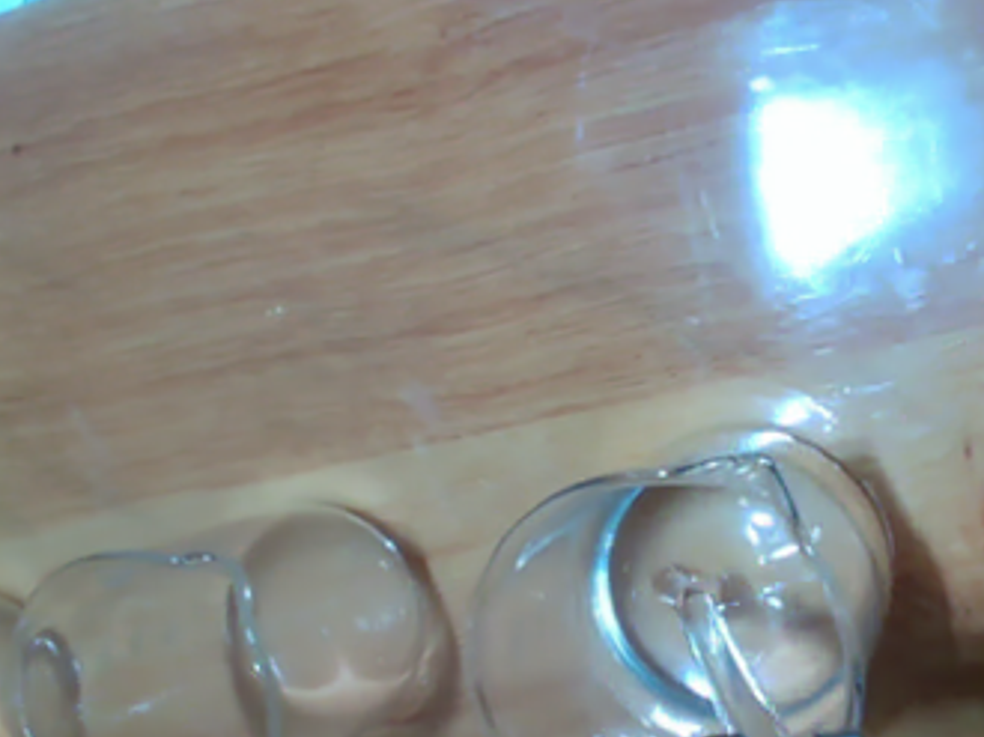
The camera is 0.378 metres above the work surface.
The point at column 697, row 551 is 0.026 metres above the work surface.
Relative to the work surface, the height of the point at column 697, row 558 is 0.027 metres.
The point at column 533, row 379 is 0.000 metres above the work surface.
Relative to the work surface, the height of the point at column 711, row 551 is 0.026 metres.
